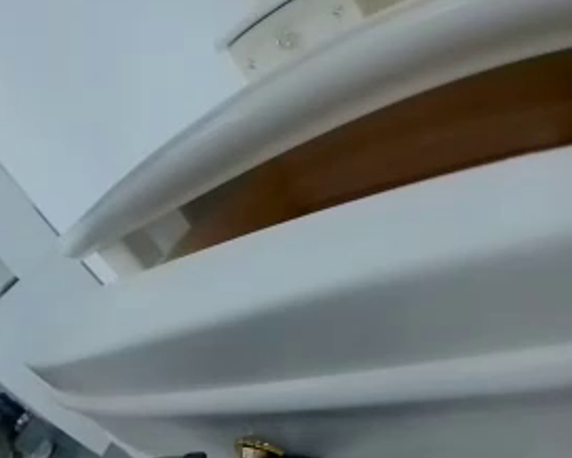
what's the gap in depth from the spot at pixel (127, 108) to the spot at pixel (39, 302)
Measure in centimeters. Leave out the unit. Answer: 31
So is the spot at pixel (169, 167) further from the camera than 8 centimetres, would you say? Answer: yes
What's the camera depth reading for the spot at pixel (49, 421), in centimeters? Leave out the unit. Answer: 87
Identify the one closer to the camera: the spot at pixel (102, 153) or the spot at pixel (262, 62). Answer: spot at pixel (262, 62)
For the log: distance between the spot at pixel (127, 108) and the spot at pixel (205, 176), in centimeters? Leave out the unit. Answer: 67
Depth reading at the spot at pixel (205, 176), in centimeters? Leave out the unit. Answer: 16
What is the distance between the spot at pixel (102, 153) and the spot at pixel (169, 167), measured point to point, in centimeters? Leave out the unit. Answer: 79
